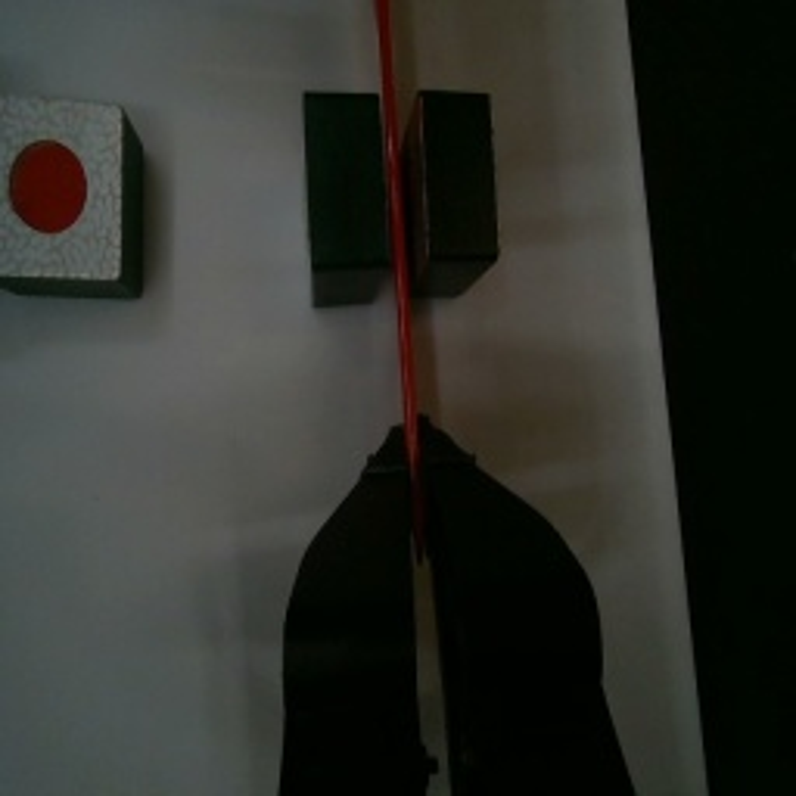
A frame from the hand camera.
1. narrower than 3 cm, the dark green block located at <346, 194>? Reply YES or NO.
YES.
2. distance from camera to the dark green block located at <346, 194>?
11.2 cm.
